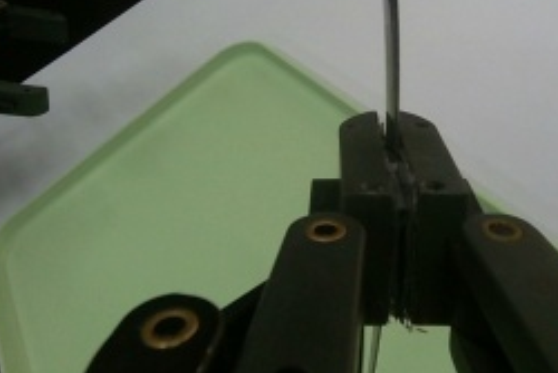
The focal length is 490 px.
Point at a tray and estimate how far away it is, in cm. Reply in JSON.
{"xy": [164, 220], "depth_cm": 33.9}
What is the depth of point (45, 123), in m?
0.466
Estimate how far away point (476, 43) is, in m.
0.348
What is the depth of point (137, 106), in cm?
43.6
